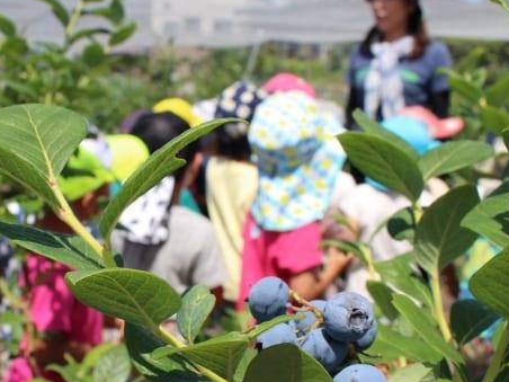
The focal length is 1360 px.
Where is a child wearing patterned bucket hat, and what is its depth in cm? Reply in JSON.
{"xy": [53, 302], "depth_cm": 339.1}
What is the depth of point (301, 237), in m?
3.784
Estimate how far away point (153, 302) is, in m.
1.806
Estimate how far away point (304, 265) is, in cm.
376.4
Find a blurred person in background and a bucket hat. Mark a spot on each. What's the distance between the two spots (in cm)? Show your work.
Blurred person in background: pixel (232, 177), depth ≈ 407.1 cm
Bucket hat: pixel (294, 160), depth ≈ 372.3 cm
Gap across the image ≈ 15.3 cm
Depth gap = 407.1 − 372.3 = 34.8 cm
Straight-line distance = √(gap across the image² + depth gap²) = √(15.3² + 34.8²) = 38.0 cm
